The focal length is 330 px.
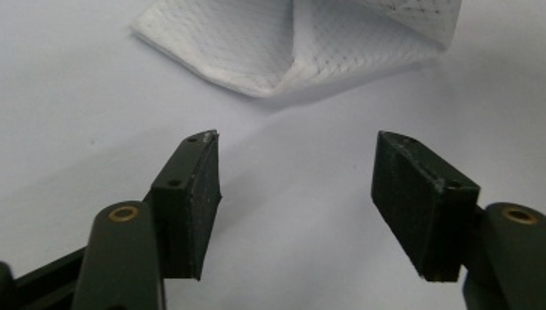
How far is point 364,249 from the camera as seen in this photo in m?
0.143

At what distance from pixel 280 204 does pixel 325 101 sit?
62 mm

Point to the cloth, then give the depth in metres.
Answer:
(307,39), 0.177 metres

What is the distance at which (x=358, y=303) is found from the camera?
0.439 ft

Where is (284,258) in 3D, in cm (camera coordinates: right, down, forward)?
(0.5, 4.2, 13.2)

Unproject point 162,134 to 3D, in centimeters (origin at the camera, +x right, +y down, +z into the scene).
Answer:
(-4.8, -0.9, 13.9)

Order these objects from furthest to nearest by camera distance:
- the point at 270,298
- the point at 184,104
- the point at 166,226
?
the point at 184,104
the point at 270,298
the point at 166,226

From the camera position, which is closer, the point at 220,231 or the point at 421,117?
the point at 220,231

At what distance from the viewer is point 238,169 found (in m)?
0.142

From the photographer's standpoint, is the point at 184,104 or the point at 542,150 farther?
the point at 542,150

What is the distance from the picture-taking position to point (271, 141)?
15.1 centimetres

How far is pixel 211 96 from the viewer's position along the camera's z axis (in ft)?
0.499

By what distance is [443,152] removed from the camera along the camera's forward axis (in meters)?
0.179

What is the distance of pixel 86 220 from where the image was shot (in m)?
0.118

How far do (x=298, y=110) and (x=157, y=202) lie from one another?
0.340 feet

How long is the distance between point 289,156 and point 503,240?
0.097 metres

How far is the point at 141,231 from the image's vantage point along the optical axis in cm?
6.3

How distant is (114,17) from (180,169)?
11.7 centimetres
